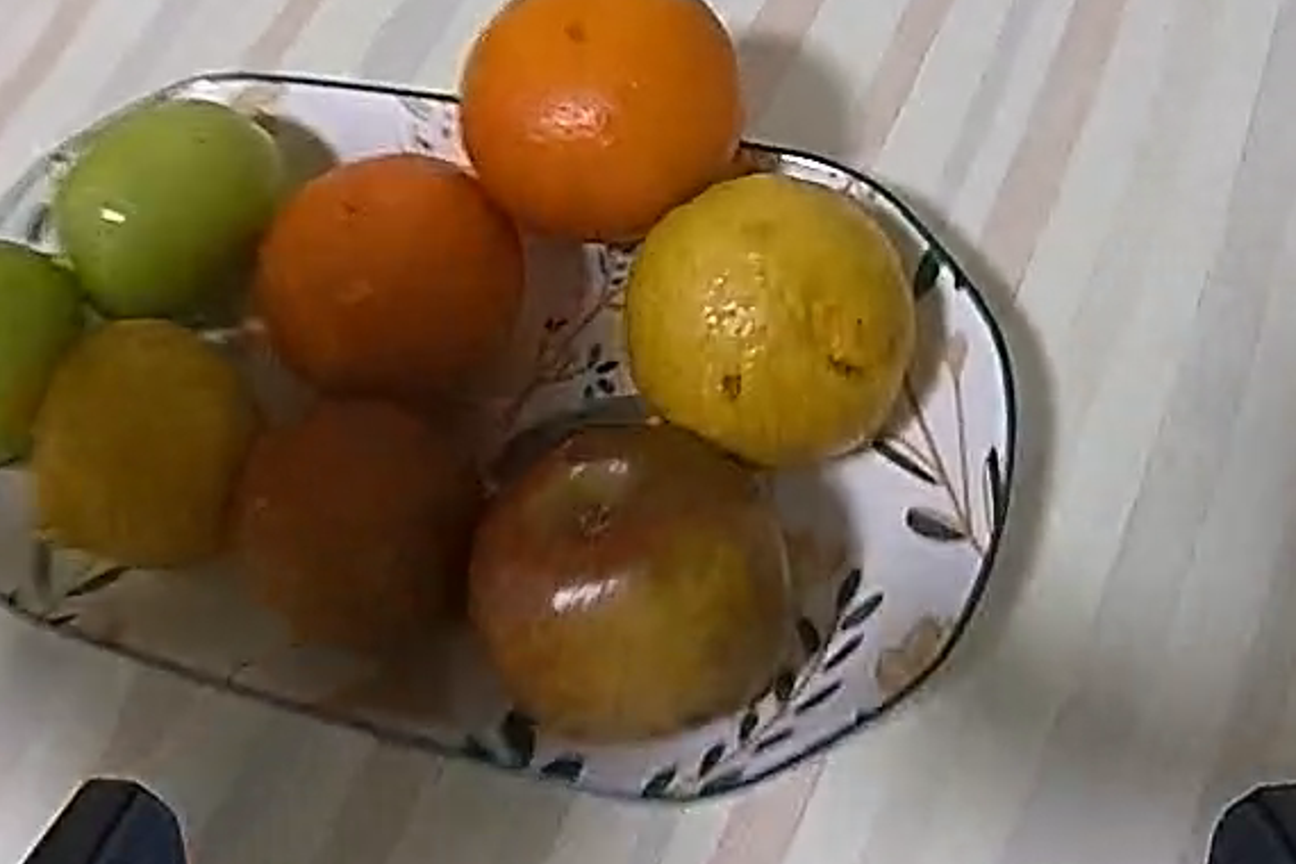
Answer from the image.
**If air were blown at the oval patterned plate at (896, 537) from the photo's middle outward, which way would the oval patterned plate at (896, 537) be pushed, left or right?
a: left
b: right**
b

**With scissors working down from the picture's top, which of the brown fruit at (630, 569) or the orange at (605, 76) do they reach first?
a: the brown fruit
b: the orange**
b

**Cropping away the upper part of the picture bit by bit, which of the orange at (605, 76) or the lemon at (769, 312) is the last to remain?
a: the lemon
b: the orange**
a

